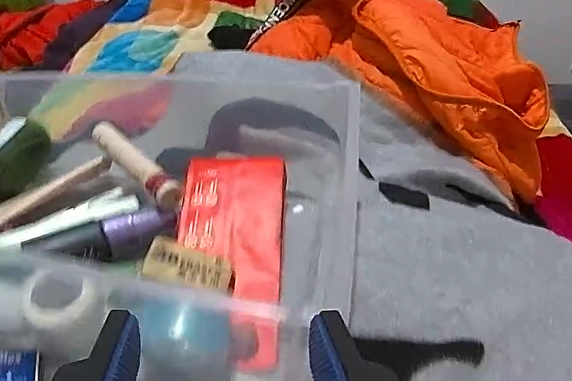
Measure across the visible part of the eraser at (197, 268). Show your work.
Real size: about 4.1 cm
Edges: (145, 254), (230, 278)
Size in pixels = sqrt((230 - 145)^2 + (278 - 254)^2) = 88 px
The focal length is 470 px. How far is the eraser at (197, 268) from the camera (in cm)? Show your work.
Distance = focal length * real size / size in pixels = 470 * 4.1 / 88 = 21.9 cm
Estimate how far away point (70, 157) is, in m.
0.333
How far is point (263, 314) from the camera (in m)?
0.137
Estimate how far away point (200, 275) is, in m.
0.215
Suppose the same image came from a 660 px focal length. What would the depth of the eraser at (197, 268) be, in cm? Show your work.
Distance = focal length * real size / size in pixels = 660 * 4.1 / 88 = 30.7 cm
